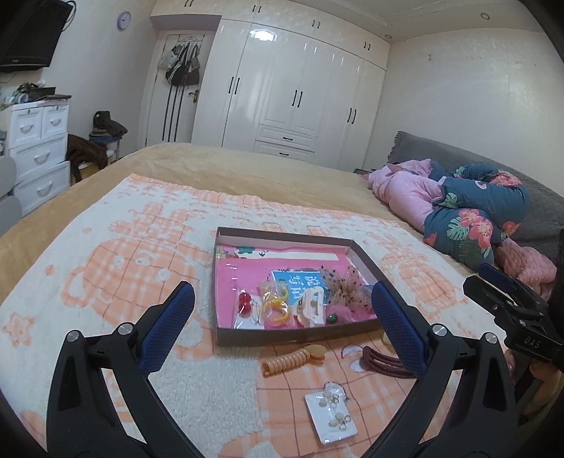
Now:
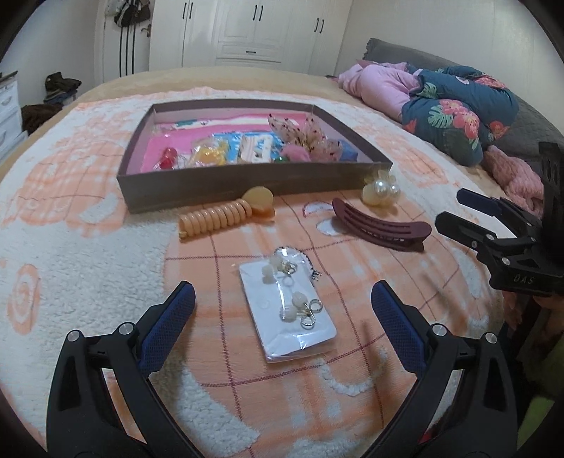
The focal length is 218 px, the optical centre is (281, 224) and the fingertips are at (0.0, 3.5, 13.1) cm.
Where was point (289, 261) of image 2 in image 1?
[333, 393]
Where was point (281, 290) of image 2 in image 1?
[330, 411]
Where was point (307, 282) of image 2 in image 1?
[343, 405]
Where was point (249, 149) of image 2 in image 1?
[308, 305]
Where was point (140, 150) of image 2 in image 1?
[215, 284]
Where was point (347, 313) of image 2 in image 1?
[363, 421]
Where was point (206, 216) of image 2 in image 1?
[282, 362]
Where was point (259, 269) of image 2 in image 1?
[317, 398]
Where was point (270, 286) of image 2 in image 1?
[323, 408]
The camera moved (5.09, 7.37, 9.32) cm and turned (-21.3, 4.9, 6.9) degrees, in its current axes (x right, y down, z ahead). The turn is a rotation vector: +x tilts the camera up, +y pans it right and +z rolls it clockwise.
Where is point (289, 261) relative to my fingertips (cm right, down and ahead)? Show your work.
Match in image 1: (333, 393)
Lens distortion: too large to triangulate
Estimated depth ≈ 14.1 cm
Right of the camera = (x - centre x) * depth / focal length = (289 - 281) * 14.1 / 218 = 0.5 cm
Down from the camera = (y - centre y) * depth / focal length = (261 - 224) * 14.1 / 218 = 2.4 cm
From the fingertips = (right, down, depth) - fingertips = (0.5, 2.4, 14.1) - (0.0, 3.5, 13.1) = (0.5, -1.1, 1.0) cm
If I closed now, would that point be between the fingertips? maybe
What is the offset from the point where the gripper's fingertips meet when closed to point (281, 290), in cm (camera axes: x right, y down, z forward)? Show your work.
Match in image 1: (330, 411)
Lens distortion: too large to triangulate
Estimated depth ≈ 12.0 cm
Right of the camera = (x - centre x) * depth / focal length = (281 - 281) * 12.0 / 218 = 0.0 cm
Down from the camera = (y - centre y) * depth / focal length = (290 - 224) * 12.0 / 218 = 3.6 cm
From the fingertips = (right, down, depth) - fingertips = (0.0, 3.6, 12.0) - (0.0, 3.5, 13.1) = (0.0, 0.1, -1.1) cm
If I closed now, would that point be between the fingertips? yes
